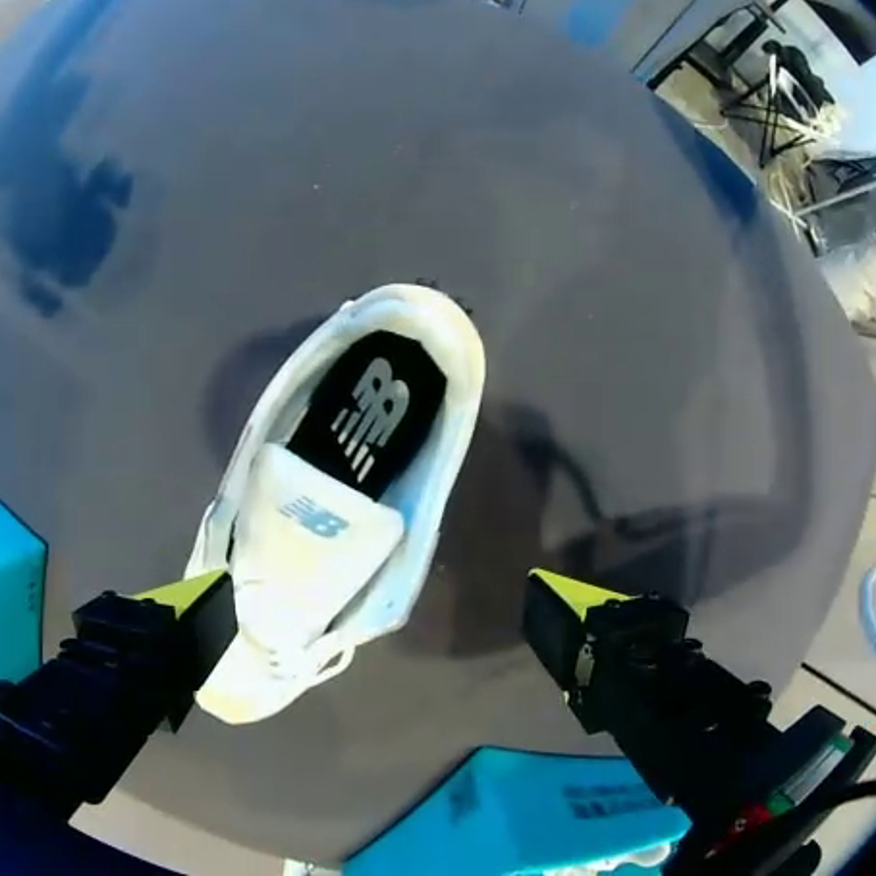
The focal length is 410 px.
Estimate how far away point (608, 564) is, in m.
0.26
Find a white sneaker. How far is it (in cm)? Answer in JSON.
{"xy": [323, 518], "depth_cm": 15.3}
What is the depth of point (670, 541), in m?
0.26
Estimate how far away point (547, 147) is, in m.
0.24
